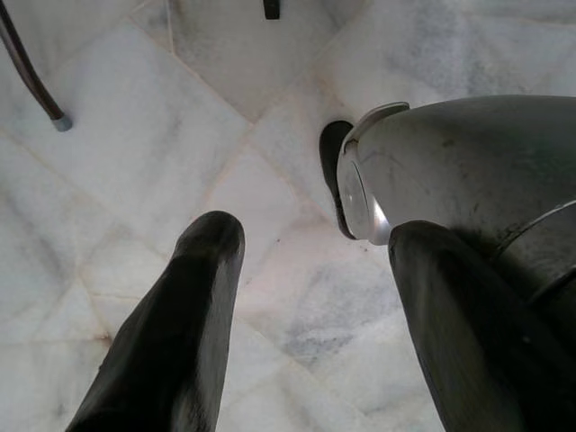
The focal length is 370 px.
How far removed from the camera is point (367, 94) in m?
0.564

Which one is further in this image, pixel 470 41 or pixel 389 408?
pixel 389 408

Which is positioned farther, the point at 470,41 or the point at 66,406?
the point at 66,406

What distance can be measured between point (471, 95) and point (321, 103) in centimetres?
22.8

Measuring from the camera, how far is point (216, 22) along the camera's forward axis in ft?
1.802

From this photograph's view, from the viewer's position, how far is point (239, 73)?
565mm

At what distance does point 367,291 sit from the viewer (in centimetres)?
63.7

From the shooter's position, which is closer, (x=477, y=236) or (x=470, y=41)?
(x=477, y=236)

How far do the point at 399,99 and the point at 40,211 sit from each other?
2.089 ft

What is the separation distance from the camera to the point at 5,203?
64.0cm

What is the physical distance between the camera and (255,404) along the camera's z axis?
70.7 cm

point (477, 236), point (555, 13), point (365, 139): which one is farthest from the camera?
point (555, 13)

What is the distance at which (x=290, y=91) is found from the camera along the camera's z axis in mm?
568

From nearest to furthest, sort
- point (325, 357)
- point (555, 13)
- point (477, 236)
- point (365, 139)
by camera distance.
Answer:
point (477, 236)
point (365, 139)
point (555, 13)
point (325, 357)

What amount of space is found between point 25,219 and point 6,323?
0.223 m

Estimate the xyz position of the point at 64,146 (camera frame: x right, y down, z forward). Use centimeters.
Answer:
(-38.4, -11.8, 60.7)

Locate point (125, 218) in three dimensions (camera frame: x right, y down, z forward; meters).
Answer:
(-0.292, 0.003, 0.633)

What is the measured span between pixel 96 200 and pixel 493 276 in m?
0.676

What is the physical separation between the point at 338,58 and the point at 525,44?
0.901 ft

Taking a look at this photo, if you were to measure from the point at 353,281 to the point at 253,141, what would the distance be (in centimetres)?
29.1

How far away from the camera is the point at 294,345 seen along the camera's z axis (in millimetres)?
671

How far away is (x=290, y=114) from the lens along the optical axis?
0.577 metres

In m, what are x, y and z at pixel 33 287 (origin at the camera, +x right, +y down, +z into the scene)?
(-0.486, 0.132, 0.677)
